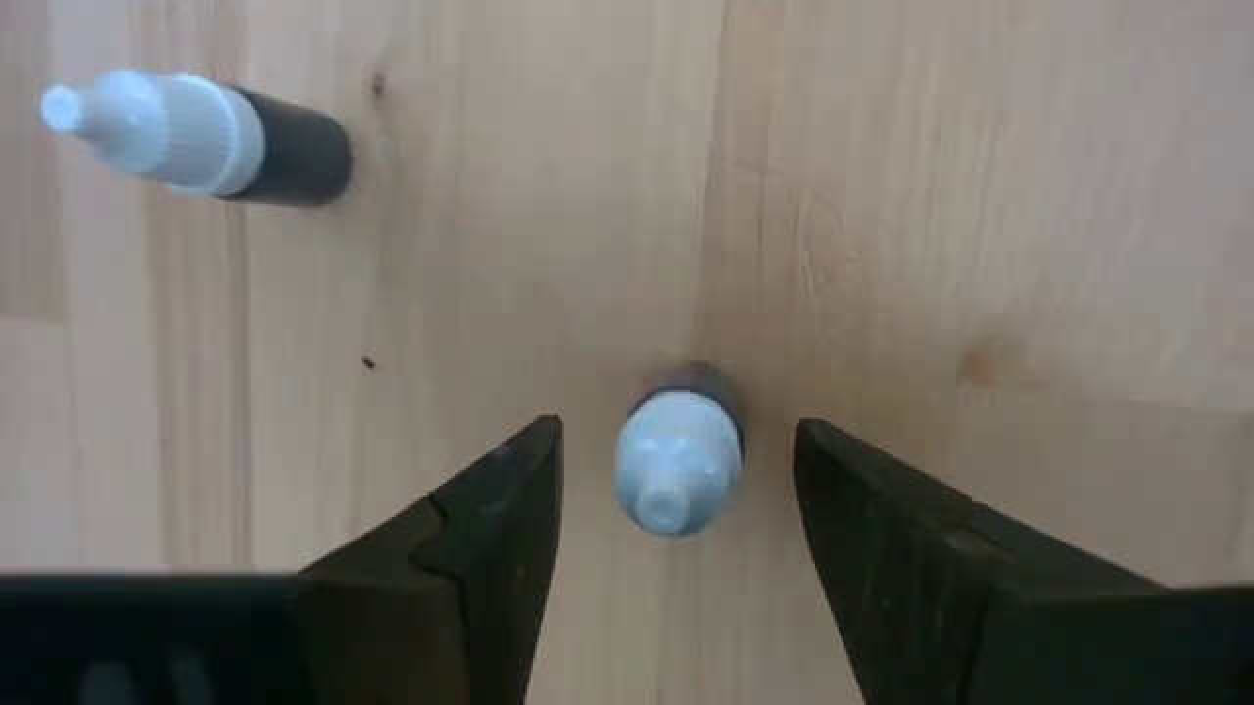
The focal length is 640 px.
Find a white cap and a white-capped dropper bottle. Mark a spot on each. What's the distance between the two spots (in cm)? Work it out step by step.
White cap: pixel (167, 126), depth ~ 8.7 cm
White-capped dropper bottle: pixel (210, 138), depth ~ 9.3 cm
Gap in the image plane ~ 0.2 cm
Depth gap = 9.3 - 8.7 = 0.6 cm
Distance = sqrt(gap in the image plane**2 + depth gap**2) = sqrt(0.2**2 + 0.6**2) = 0.6 cm
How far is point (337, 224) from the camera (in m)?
0.13
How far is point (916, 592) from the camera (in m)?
0.08
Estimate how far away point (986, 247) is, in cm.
10.7
